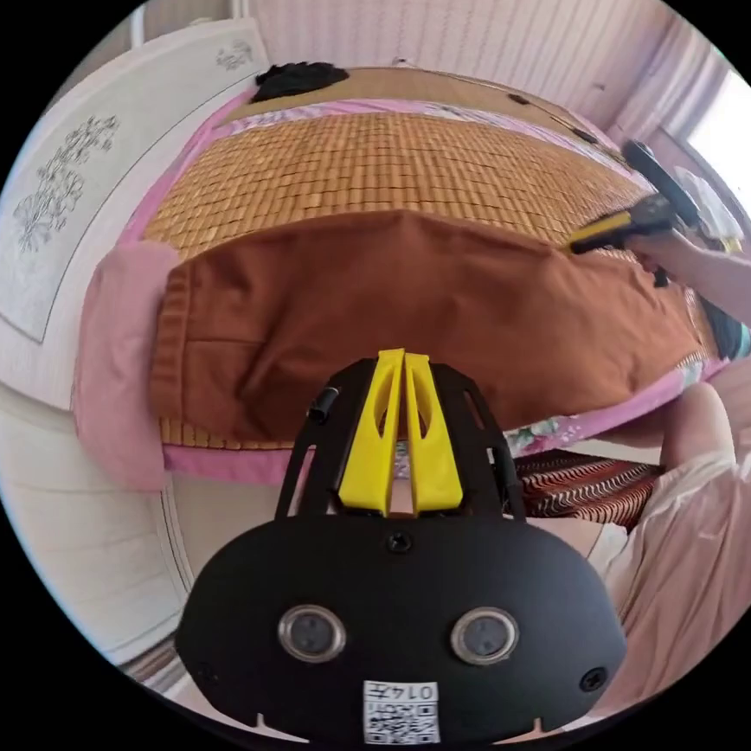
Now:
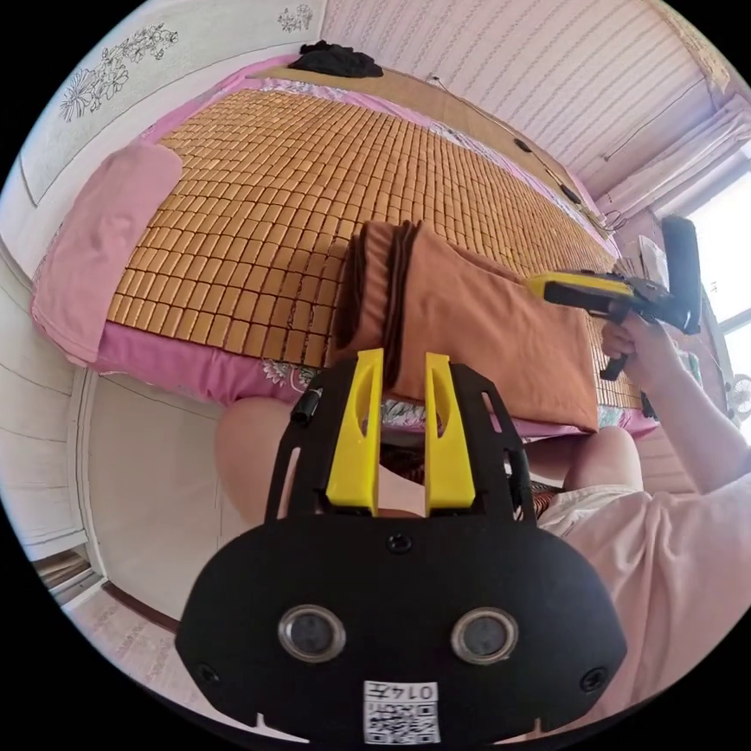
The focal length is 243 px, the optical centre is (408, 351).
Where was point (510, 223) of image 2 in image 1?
[549, 191]
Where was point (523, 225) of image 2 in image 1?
[560, 188]
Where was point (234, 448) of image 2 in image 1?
hidden
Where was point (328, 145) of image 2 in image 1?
[329, 168]
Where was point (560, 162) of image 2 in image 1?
[558, 104]
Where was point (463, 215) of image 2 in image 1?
[501, 199]
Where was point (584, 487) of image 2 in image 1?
[682, 463]
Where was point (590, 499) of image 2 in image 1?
[689, 476]
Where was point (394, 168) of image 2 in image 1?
[409, 169]
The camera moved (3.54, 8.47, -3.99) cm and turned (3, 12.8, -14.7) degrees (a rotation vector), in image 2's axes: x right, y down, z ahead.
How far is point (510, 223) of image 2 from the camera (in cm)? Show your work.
Match in image 1: (549, 191)
Lens distortion: too large to triangulate
Depth by eye ≈ 64.9 cm
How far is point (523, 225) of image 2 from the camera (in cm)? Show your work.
Match in image 1: (560, 188)
Lens distortion: too large to triangulate
Depth by eye ≈ 68.1 cm
